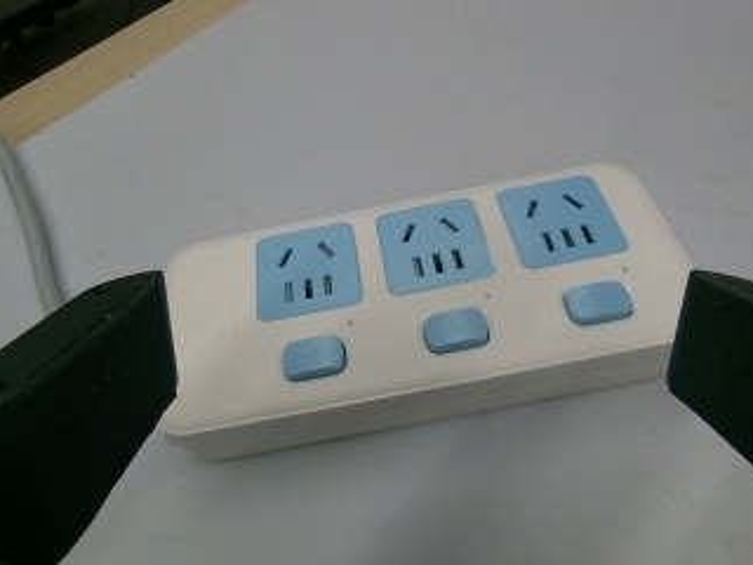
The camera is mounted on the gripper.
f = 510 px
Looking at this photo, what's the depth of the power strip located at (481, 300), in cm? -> That's 16 centimeters.
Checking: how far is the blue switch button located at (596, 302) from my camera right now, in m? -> I'd estimate 0.15 meters.
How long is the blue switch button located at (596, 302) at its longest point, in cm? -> Looks like 2 centimeters.
